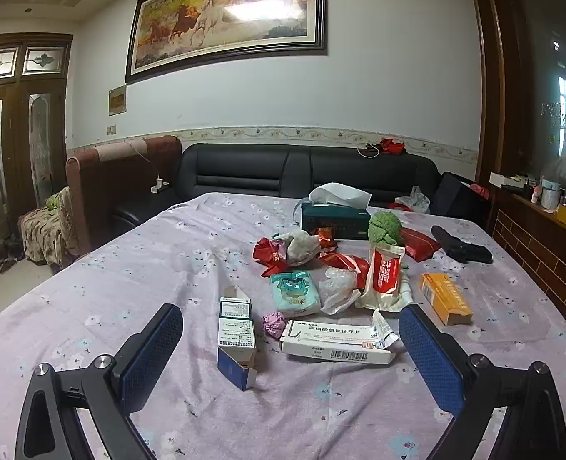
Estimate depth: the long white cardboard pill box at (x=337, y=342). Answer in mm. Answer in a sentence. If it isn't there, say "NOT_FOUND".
The range from the camera to the long white cardboard pill box at (x=337, y=342) is 238 mm.

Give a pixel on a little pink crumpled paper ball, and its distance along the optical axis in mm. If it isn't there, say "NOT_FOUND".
(x=274, y=323), 265 mm

